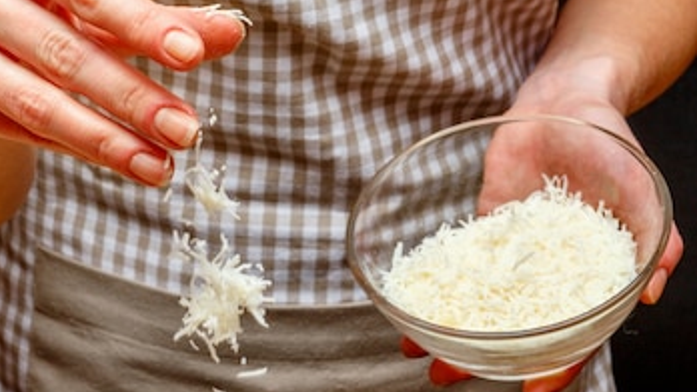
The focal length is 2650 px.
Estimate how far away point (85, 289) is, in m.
1.362
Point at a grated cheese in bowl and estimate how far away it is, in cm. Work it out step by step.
Pixel: (511, 251)
Edges: (351, 267), (671, 215)
Size in pixels = sqrt((671 - 351)**2 + (267 - 215)**2) = 324 px
True size ~ 14.9 cm
Distance = focal length * true size / size in pixels = 2650 * 14.9 / 324 = 121.9 cm
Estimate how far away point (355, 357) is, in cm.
137.8
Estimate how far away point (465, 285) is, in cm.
119.7
